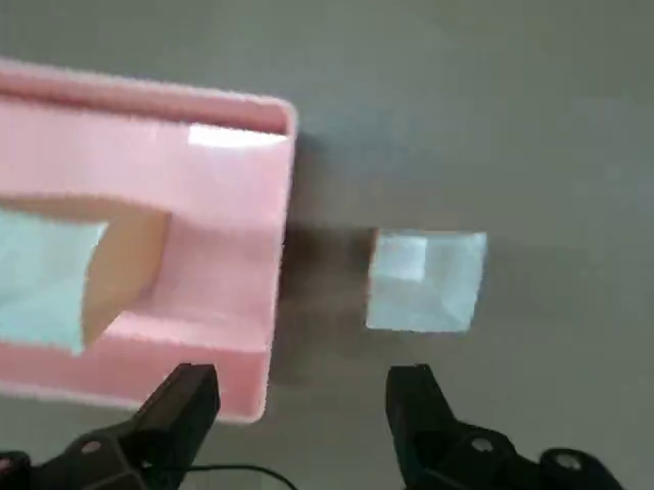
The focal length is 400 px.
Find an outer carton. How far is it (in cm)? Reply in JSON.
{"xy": [424, 281], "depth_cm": 27.0}
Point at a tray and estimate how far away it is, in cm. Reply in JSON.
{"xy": [235, 174], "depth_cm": 36.7}
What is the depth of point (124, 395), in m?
0.307
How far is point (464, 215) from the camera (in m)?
0.372
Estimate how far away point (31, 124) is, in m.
0.361
